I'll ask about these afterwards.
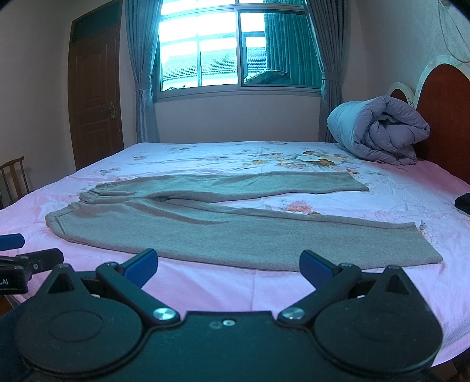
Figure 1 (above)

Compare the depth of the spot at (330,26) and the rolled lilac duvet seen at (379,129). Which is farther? the spot at (330,26)
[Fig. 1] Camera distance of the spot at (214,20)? approximately 158.8cm
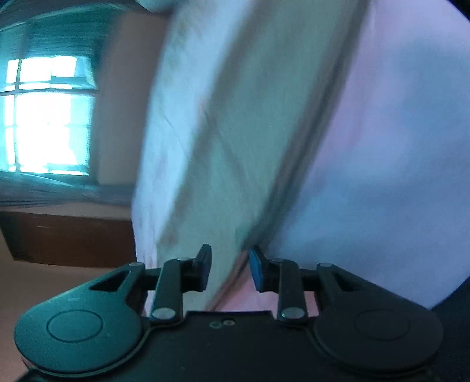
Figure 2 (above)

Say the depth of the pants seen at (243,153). approximately 20.9cm
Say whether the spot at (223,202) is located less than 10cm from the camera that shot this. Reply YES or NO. NO
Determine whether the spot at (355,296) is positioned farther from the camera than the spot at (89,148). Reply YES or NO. NO
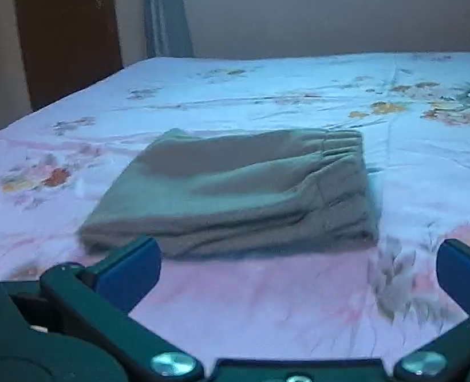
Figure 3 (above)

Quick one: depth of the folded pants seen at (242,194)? approximately 43.9cm
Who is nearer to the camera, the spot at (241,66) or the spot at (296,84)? the spot at (296,84)
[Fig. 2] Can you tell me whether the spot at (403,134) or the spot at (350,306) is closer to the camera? the spot at (350,306)
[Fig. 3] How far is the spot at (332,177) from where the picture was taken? approximately 39.3cm
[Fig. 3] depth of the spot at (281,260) approximately 38.7cm
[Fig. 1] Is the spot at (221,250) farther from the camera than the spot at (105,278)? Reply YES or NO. YES
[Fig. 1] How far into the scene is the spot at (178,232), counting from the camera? approximately 40.0cm
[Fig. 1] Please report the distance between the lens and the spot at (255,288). approximately 26.8cm
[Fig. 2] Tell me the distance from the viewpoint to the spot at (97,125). approximately 150.0cm
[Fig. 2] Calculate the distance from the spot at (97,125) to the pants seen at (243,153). approximately 182.2cm
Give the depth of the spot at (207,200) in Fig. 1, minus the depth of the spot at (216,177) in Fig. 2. 26.6cm
